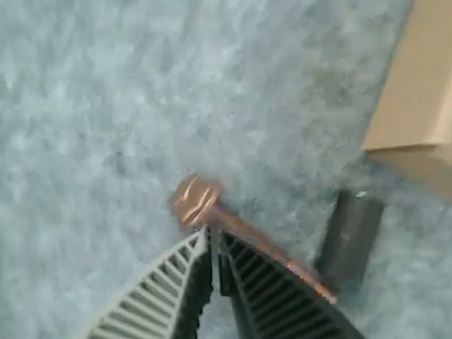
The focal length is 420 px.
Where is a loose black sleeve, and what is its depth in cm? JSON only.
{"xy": [350, 235], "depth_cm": 15.2}
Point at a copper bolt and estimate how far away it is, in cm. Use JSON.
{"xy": [197, 200], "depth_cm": 13.3}
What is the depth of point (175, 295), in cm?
10.2
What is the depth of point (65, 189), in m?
0.135
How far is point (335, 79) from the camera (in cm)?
16.4
